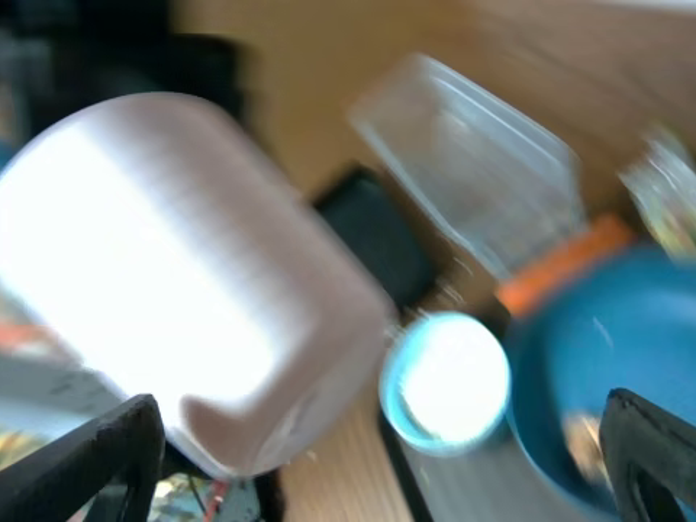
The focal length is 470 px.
Is the camera closer to the spot at (81, 125) than to the spot at (200, 77)?
Answer: yes
What's the distance between the spot at (664, 305) and the spot at (81, 125)? Tell me briefly.
Answer: Close to 40.9 centimetres.
Identify whichever of the spot at (402, 271) and the spot at (135, 35) lies farther from the camera. Tell me briefly.
Answer: The spot at (402, 271), it's more distant.
What's the camera depth reading for the spot at (128, 500)? Tell me briefly.
Answer: Its depth is about 8.6 centimetres.
Based on this photo, what's the distance between the spot at (402, 271) and the spot at (290, 141)? Tell me briefly.
Answer: Roughly 49.8 centimetres.
Tell which is farther away: the spot at (664, 305) or the spot at (290, 141). Tell me briefly.
Answer: That's the spot at (290, 141).
How much distance lies between the spot at (128, 500) and the spot at (135, 35), point to point? Tell me briefly.
Answer: It's about 16.3 centimetres.
